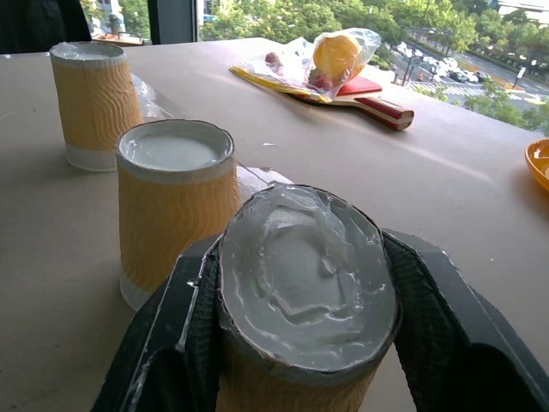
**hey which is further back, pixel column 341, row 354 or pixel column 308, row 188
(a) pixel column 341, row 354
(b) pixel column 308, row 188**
b

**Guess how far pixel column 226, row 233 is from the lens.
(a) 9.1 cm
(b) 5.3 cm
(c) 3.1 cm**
a

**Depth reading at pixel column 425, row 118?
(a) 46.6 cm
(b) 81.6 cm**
a

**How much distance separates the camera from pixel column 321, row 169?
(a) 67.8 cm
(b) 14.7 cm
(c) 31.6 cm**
c

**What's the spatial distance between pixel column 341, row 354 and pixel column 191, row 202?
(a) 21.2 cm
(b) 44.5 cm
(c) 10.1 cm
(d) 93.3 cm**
c

